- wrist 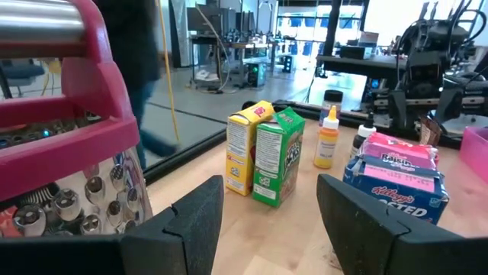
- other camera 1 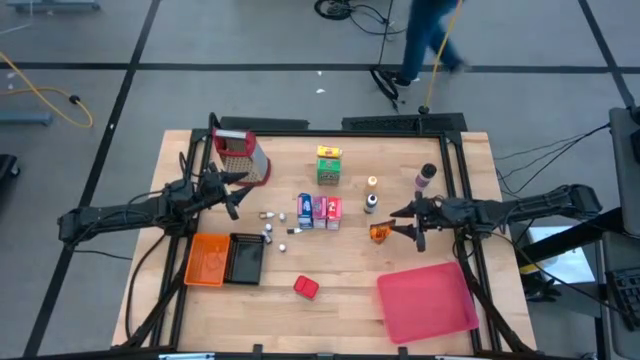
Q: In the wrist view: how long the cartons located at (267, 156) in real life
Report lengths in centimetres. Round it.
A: ~14cm
